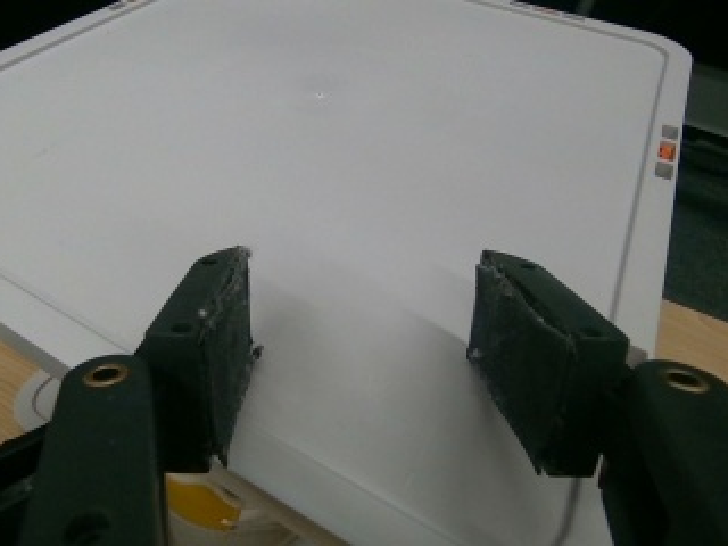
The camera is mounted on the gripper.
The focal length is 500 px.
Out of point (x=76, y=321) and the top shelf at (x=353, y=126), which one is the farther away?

The top shelf at (x=353, y=126)

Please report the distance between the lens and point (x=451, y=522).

3.5 in

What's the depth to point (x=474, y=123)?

7.2 in

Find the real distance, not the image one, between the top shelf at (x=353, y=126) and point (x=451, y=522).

5.1 in

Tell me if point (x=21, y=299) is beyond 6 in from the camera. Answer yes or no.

No

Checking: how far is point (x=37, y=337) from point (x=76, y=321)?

0.3 in

